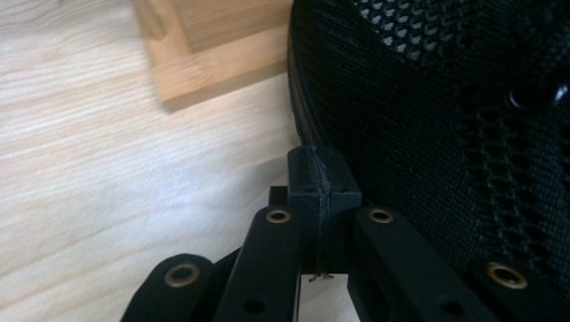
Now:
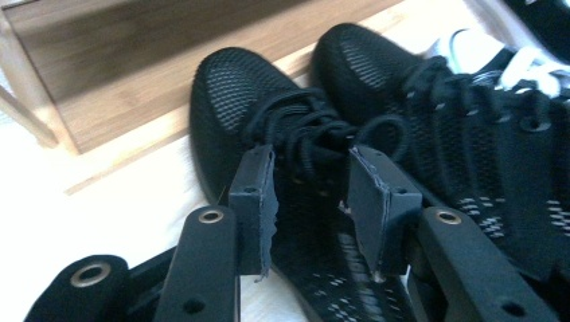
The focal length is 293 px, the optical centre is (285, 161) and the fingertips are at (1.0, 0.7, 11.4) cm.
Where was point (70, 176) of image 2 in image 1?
[176, 82]
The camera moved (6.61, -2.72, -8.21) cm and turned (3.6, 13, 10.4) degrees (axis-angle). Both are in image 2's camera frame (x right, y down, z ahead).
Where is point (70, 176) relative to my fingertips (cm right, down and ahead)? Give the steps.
In image 1: (176, 82)
Lens distortion: small
Without the rotation = (176, 82) rotated by (-3.6, -13, -10.4) degrees = (81, 122)
Disparity in y = 122 - 176 = -54 px
Pixels from centre = 122 - 161 = -39 px
Depth = (focal length * move down - pixels from centre * move ahead) / disparity = (293 * (-2.72) - (-39) * (-8.21)) / (-54) = (-796.96 - 320.19) / (-54) = -1117.15 / (-54) = 20.7 cm
Right of the camera = (x - centre x) * depth / focal length = (70 - 285) * 20.7 / 293 = -15.2 cm
Down from the camera = (y - centre y) * depth / focal length = (176 - 161) * 20.7 / 293 = 1.1 cm
Offset = (right, down, depth) - fingertips = (-15.2, 1.1, 20.7) - (1.0, 0.7, 11.4) = (-16.2, 0.4, 9.3) cm
Is that point where the fingertips would close? no
